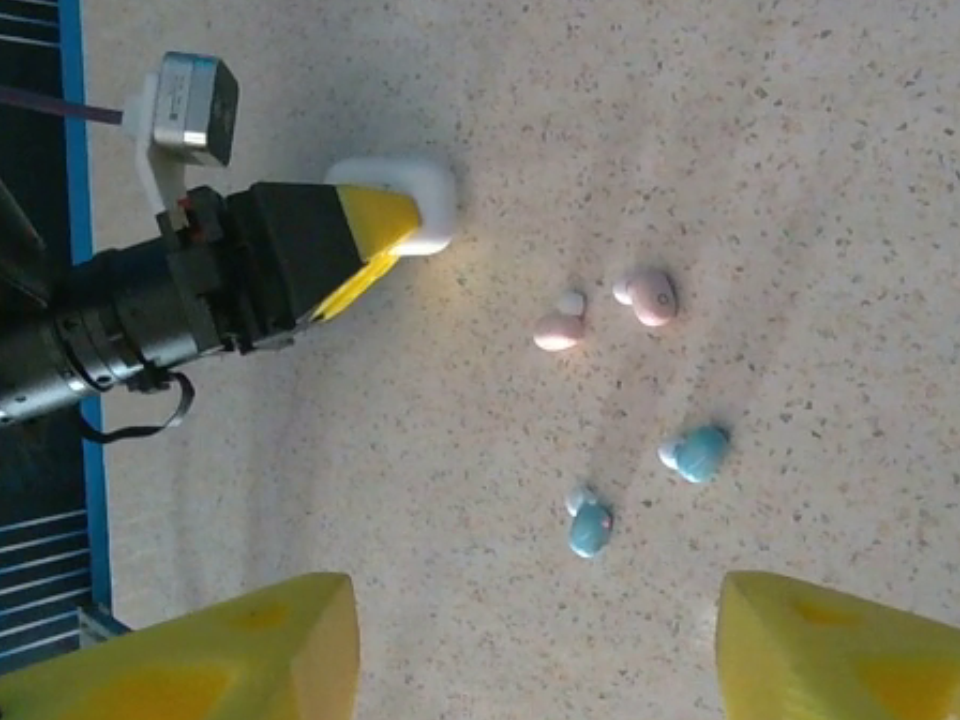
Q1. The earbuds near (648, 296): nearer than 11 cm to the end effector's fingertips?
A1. No

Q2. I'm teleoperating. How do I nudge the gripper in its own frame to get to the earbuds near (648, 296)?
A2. Right: 4.4 cm, down: 6.4 cm and forward: 21.3 cm

